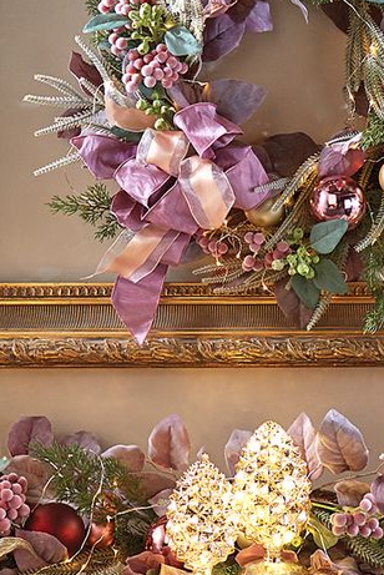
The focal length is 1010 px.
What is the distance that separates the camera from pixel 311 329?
127 centimetres

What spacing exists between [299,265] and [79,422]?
0.38m

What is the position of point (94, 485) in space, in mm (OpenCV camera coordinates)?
(-111, 227, 1176)

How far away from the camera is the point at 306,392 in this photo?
1.30 m

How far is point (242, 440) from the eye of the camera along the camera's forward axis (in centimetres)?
116

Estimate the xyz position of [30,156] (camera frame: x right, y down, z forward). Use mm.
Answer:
(-201, -165, 1304)

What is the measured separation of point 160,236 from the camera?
1178 millimetres

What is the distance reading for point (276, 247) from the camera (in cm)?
117

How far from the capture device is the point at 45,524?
111 centimetres

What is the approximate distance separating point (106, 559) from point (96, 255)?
15.0 inches

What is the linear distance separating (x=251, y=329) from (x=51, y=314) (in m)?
0.25

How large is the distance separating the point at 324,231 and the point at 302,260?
0.04 meters

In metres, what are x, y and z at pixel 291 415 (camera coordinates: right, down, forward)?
(0.13, 0.17, 1.30)

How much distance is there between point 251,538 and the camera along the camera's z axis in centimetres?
105

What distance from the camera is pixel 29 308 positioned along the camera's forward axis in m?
1.31

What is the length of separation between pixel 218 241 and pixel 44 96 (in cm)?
30

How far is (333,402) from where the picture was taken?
129 centimetres

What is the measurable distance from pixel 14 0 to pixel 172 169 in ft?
1.09
